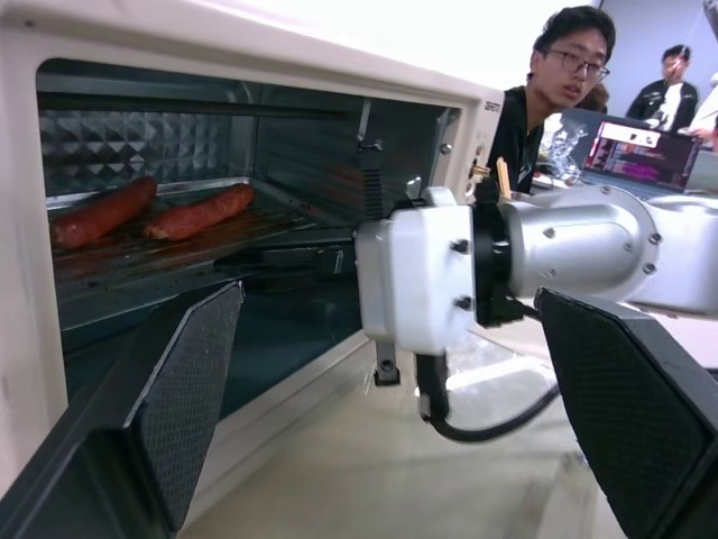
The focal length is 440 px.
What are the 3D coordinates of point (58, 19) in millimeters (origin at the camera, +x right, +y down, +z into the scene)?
(-63, -53, 92)

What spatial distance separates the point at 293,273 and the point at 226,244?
19.7cm

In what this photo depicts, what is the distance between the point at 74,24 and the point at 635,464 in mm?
137

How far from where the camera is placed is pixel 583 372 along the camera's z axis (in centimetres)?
8.3

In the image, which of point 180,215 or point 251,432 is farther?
point 180,215

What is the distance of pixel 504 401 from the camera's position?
1.059 feet

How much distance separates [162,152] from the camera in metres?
0.429

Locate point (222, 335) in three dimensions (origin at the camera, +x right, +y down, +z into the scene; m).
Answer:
(-0.028, 0.013, 0.091)

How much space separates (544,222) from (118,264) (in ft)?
0.910

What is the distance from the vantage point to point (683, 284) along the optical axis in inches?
7.90

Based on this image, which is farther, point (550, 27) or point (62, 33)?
point (550, 27)

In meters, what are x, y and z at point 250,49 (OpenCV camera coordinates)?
(-0.032, -0.066, 0.130)

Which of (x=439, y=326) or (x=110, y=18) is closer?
(x=110, y=18)

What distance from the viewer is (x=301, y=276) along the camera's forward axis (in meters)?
0.197

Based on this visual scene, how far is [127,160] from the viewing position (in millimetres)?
399

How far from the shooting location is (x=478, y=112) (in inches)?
11.41

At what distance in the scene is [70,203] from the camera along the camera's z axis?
360 millimetres

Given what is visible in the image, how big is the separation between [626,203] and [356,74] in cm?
13.5

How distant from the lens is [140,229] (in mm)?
364

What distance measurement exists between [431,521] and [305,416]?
8.7cm

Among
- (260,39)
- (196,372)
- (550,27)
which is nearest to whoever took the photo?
(196,372)

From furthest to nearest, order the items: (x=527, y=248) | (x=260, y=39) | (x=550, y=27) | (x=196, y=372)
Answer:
(x=550, y=27)
(x=527, y=248)
(x=260, y=39)
(x=196, y=372)

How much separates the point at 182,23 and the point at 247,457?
193mm
